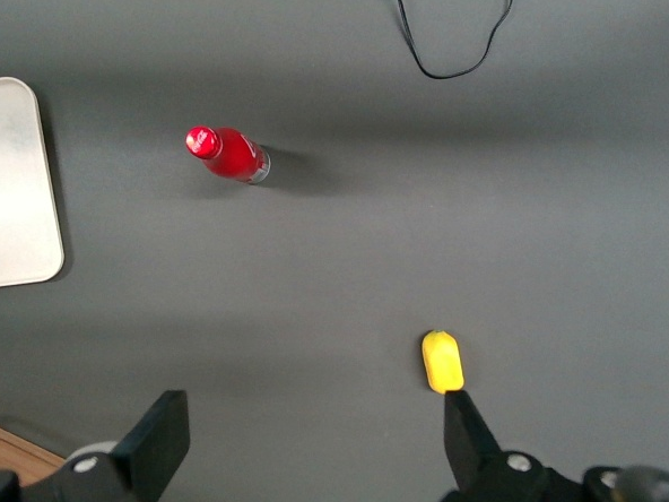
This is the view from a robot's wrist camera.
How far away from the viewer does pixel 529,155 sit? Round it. 59cm
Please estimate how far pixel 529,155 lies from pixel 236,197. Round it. 39cm
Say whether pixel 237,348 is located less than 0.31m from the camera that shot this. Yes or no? No
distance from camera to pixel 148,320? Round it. 62cm
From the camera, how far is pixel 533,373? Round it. 62cm
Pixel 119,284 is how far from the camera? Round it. 62cm
